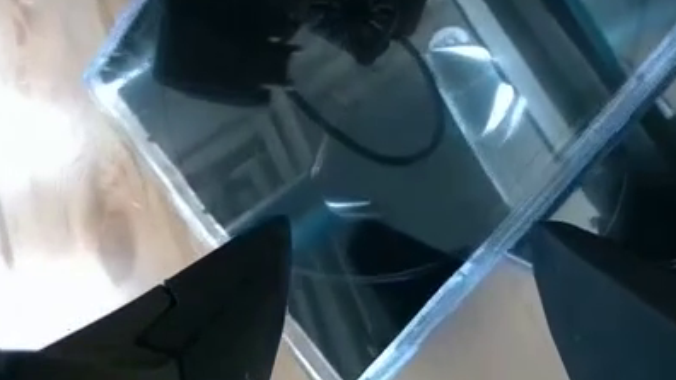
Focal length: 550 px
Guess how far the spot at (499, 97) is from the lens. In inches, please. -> 5.1
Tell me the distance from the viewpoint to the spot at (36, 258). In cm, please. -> 21.2
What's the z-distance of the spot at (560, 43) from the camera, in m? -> 0.123
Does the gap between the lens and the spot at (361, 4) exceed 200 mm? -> no
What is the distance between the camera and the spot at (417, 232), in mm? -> 134
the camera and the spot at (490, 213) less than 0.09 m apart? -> no
